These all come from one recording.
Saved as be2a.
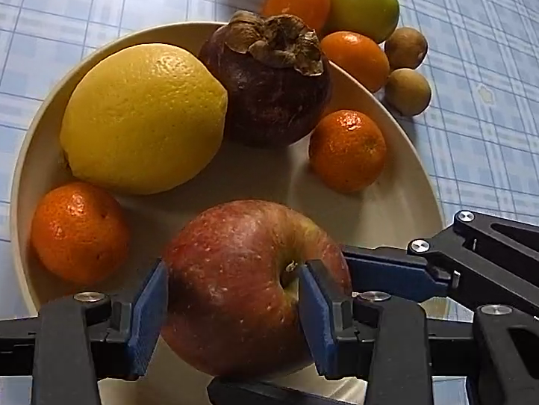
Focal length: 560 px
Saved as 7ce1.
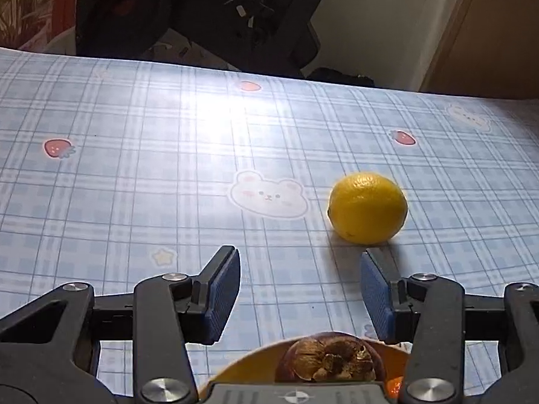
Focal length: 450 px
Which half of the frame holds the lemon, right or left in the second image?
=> Right
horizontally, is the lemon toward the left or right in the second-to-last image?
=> Left
